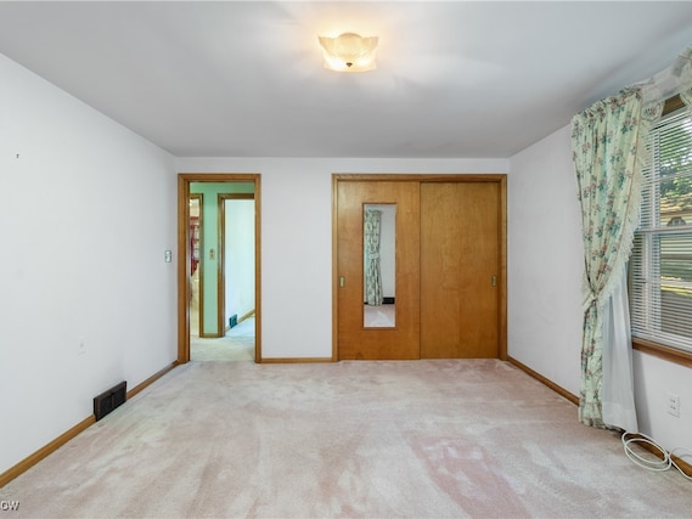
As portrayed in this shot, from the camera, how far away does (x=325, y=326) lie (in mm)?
3893

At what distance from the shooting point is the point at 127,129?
114 inches

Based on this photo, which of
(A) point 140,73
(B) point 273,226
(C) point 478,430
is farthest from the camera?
(B) point 273,226

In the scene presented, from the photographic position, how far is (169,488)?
70.5 inches

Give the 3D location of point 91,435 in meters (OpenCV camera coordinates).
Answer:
(-1.70, 1.18, 2.29)

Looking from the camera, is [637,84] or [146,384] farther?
[146,384]

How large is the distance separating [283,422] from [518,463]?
1530 mm

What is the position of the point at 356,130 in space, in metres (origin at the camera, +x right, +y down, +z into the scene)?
(0.09, -1.10, 2.96)

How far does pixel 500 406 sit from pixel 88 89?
3714mm

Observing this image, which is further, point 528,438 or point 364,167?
point 364,167

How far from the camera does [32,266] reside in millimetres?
1990

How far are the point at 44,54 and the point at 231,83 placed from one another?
3.09 feet

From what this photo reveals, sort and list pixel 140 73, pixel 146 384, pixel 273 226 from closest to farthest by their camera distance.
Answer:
pixel 140 73, pixel 146 384, pixel 273 226

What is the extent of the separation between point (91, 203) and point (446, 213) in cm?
338

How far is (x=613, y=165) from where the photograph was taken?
7.26ft

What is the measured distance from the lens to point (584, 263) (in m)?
2.56

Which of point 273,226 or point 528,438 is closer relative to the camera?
point 528,438

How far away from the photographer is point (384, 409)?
2728 mm

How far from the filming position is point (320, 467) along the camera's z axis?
1973 mm

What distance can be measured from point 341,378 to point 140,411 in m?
1.71

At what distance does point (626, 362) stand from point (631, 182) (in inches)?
43.9

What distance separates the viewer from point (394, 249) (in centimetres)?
394

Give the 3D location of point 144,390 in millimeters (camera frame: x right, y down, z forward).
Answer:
(-1812, 1179, 3070)
